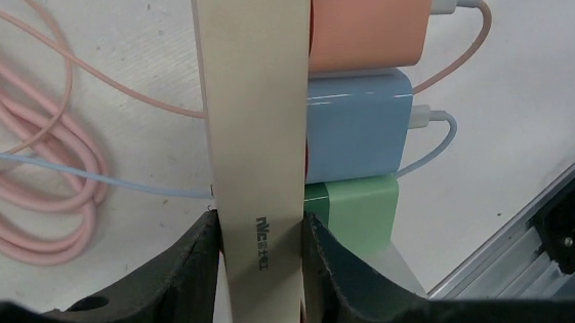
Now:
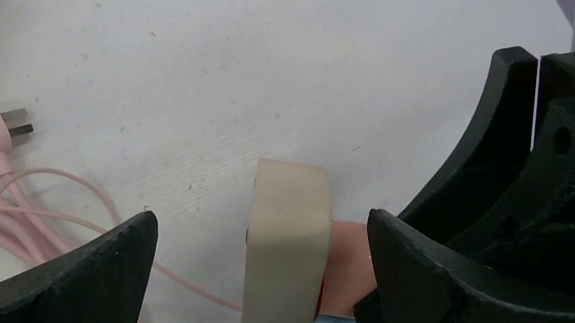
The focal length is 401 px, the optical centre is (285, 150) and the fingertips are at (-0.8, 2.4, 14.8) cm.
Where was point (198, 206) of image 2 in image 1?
[160, 29]
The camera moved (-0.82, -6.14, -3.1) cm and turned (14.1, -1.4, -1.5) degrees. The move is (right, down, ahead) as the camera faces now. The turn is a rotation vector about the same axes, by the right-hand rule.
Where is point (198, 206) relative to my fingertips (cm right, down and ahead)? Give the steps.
Same point in image 1: (160, 29)
Lens distortion: small
Without the rotation = (160, 29) rotated by (-14.1, 1.4, 1.5) degrees = (178, 129)
Parallax in y = 129 − 206 = -77 px
Pixels from centre = 129 − 150 = -21 px
Depth = (focal length × move down − pixels from centre × move ahead) ÷ parallax = (401 × (-6.14) − (-21) × (-3.1)) ÷ (-77) = (-2462.14 − 65.1) ÷ (-77) = -2527.24 ÷ (-77) = 32.8 cm
Right of the camera = (x − centre x) × depth ÷ focal length = (198 − 285) × 32.8 ÷ 401 = -7.1 cm
Down from the camera = (y − centre y) × depth ÷ focal length = (206 − 150) × 32.8 ÷ 401 = 4.6 cm
From the fingertips = (right, down, depth) − fingertips = (-7.1, 4.6, 32.8) − (-0.8, 2.4, 14.8) = (-6.3, 2.2, 18.0) cm
Would the fingertips close on that exact spot? no
